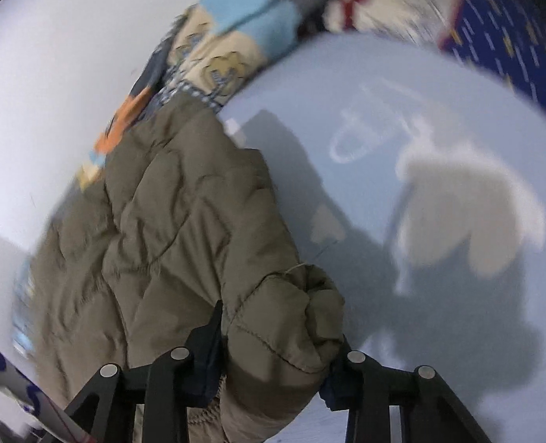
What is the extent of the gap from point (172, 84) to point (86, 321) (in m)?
0.416

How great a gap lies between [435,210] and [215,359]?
0.490ft

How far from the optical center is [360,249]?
148 millimetres

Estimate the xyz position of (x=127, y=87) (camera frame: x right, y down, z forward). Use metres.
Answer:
(-0.507, -0.496, 0.652)

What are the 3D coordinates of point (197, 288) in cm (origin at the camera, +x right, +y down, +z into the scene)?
(-4.6, 4.0, 13.8)

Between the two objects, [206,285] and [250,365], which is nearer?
[250,365]

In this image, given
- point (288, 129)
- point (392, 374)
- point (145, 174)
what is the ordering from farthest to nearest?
point (288, 129), point (145, 174), point (392, 374)

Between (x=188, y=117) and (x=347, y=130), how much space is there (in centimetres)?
14.3

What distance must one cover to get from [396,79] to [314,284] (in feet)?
0.829

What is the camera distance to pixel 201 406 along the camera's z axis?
0.193 ft

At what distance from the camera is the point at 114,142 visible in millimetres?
427

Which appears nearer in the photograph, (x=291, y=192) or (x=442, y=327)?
(x=442, y=327)

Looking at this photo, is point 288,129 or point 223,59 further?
point 223,59

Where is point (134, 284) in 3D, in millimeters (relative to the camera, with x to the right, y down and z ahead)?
(-99, 43, 149)

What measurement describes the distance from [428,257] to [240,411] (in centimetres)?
12.7

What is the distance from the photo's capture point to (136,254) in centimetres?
15.5

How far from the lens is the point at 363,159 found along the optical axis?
0.181 meters

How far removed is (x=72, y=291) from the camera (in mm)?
160

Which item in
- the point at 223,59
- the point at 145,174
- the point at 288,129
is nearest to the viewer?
the point at 145,174

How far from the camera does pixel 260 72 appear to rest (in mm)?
407

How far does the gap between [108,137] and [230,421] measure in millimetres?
589

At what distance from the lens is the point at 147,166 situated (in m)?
0.189

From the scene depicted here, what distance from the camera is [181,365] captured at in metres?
0.064
